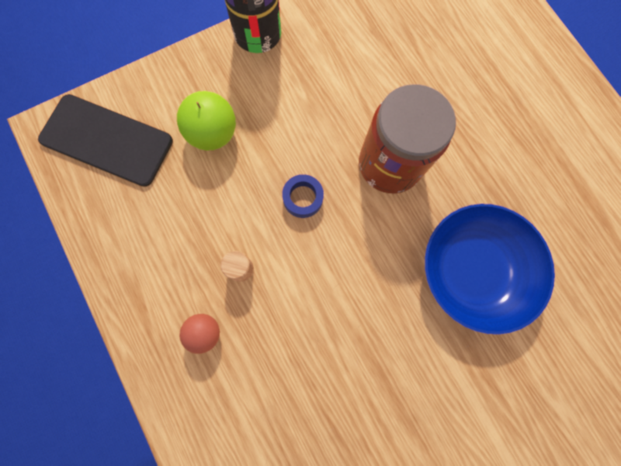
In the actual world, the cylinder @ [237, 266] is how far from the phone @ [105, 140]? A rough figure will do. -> 24 cm.
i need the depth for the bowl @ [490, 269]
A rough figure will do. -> 45 cm.
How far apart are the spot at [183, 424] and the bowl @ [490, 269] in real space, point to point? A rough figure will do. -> 40 cm.
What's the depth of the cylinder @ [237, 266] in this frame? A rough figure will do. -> 41 cm.
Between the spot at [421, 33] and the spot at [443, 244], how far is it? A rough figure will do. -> 30 cm.
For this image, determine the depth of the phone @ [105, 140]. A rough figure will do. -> 47 cm.
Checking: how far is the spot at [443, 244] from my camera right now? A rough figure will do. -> 45 cm.
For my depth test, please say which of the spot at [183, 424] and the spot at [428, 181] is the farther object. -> The spot at [428, 181].
